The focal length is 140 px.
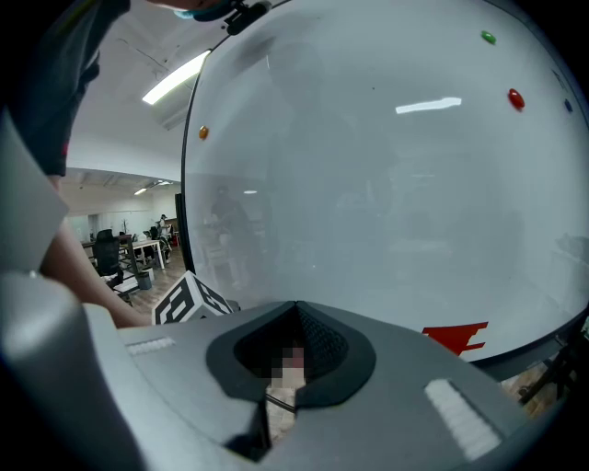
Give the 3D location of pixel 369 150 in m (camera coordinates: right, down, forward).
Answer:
(0.077, -0.088, 0.123)

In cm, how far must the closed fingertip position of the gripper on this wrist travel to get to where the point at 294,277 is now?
8.4

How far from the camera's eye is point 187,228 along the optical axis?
328mm

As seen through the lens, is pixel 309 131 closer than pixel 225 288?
Yes

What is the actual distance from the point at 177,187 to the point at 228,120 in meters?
4.605

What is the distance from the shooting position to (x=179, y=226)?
1.062 feet

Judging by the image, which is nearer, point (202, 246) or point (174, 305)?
point (174, 305)

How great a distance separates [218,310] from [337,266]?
0.133 meters

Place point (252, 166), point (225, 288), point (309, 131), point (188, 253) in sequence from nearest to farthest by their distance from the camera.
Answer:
point (309, 131) < point (252, 166) < point (225, 288) < point (188, 253)

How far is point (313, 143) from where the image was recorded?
14.9cm

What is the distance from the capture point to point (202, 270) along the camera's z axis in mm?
324

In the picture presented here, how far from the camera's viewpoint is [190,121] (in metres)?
0.283

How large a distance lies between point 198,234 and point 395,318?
0.412m

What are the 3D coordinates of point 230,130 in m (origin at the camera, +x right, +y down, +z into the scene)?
(-0.120, -0.192, 0.208)

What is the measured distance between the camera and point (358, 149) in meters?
0.128

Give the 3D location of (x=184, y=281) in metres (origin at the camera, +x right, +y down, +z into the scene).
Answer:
(-0.114, 0.049, 0.116)

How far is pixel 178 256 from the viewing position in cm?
322.9

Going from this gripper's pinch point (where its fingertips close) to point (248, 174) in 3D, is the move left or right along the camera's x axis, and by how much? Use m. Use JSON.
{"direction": "left", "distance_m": 0.068}

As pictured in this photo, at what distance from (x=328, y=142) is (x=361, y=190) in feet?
0.225

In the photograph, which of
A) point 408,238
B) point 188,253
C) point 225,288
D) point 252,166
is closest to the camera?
point 408,238

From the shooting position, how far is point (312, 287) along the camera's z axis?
18.0cm

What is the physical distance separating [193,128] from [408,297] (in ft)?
1.844

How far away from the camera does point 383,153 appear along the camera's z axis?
11.8cm

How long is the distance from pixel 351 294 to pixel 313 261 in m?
0.063

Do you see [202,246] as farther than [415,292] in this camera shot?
Yes

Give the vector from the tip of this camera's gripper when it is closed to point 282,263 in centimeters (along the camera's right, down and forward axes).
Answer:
(-1.1, -1.0, 9.0)

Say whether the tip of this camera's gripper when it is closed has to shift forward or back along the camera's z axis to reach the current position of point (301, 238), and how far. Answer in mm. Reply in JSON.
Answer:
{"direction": "forward", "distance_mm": 70}
